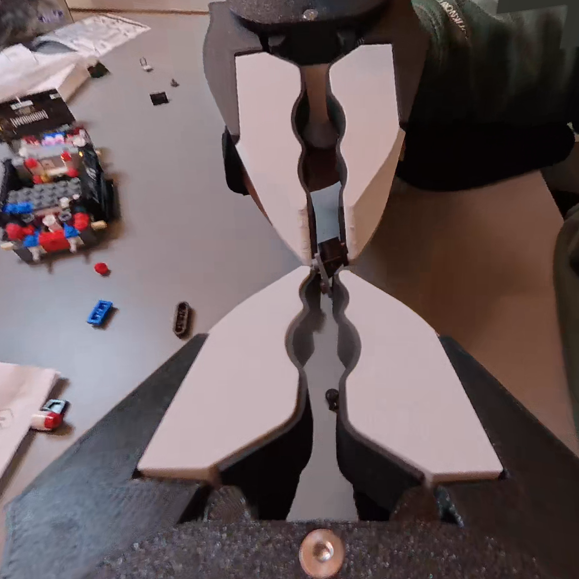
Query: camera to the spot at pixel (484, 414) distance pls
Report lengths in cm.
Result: 6.9cm.
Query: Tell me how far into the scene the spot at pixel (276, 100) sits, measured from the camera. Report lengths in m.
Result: 0.151m.
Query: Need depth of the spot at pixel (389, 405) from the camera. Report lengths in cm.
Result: 7.3cm.
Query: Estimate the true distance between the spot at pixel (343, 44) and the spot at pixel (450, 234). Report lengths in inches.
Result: 6.1in.
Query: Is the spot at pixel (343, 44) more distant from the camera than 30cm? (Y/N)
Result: N.
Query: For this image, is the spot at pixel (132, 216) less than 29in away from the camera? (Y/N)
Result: Y.
